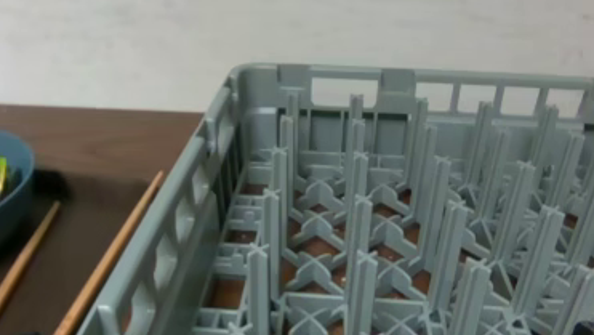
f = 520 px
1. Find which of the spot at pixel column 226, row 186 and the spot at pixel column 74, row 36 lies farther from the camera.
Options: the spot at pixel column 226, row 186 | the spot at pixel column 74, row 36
the spot at pixel column 74, row 36
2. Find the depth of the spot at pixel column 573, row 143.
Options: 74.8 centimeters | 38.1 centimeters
38.1 centimeters
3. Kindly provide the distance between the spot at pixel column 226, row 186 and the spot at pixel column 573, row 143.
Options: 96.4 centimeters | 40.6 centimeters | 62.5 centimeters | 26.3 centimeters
26.3 centimeters
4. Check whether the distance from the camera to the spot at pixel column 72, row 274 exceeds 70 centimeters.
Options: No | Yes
No
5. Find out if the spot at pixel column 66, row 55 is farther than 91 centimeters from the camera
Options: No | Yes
No
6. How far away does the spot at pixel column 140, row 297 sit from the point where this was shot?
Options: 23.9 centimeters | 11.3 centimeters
23.9 centimeters
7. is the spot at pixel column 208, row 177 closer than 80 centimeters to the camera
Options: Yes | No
Yes
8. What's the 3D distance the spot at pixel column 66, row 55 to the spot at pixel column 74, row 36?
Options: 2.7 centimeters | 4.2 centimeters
2.7 centimeters
